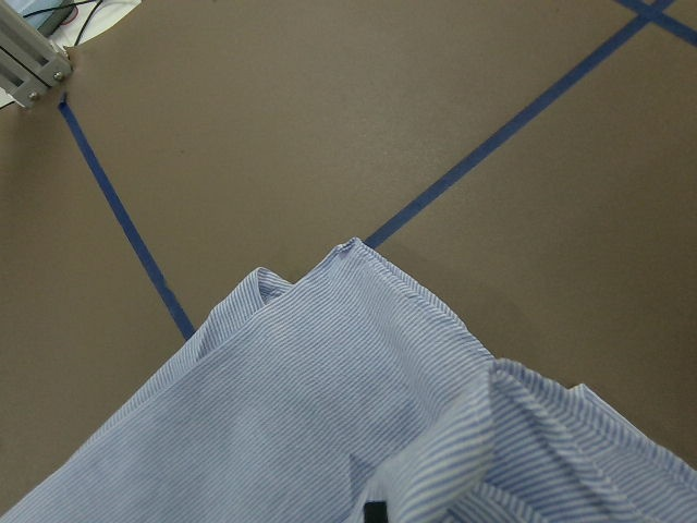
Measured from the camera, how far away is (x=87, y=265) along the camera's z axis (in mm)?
416

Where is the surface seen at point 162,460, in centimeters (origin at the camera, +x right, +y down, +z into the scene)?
(-11.9, 12.7, 32.0)

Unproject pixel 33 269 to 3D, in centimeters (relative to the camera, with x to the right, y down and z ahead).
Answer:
(-27.4, 0.8, 43.5)

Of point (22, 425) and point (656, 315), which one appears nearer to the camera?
point (656, 315)

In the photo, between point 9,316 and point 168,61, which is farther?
point 168,61

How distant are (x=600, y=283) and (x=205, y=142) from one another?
32.3 centimetres

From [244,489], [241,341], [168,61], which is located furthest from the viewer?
[168,61]

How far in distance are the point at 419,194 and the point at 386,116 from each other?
0.075 m

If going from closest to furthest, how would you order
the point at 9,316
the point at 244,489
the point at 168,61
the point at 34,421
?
the point at 244,489, the point at 34,421, the point at 9,316, the point at 168,61

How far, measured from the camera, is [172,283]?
38.2 cm

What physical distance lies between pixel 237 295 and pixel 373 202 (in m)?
0.115

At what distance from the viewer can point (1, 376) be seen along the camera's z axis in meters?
0.400

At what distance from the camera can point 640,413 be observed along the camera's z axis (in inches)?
10.23

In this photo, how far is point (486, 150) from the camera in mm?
345

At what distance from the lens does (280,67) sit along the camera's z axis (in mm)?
437

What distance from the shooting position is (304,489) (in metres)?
0.292

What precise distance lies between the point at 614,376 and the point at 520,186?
128 mm

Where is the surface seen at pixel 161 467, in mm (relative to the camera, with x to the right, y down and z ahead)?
(-119, 132, 318)

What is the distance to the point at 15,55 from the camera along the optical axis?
1.568ft

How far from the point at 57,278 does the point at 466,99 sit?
0.360 m

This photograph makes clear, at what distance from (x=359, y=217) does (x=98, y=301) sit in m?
0.219

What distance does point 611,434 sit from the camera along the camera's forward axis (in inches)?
9.81

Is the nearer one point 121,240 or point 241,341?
point 241,341
